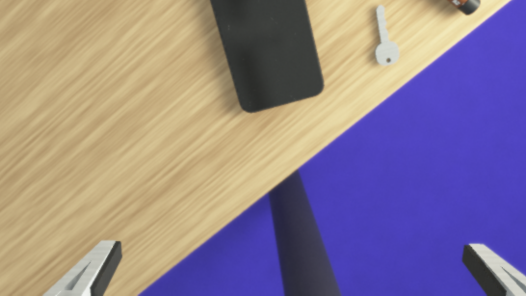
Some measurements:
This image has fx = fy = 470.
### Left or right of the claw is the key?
right

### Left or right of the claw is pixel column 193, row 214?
left

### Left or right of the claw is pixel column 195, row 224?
left

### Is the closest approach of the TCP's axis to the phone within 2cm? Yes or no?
no

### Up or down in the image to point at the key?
up

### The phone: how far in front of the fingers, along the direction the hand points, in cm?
~27.0cm

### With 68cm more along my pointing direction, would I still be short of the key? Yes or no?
no

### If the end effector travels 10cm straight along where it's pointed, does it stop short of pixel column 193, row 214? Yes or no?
yes

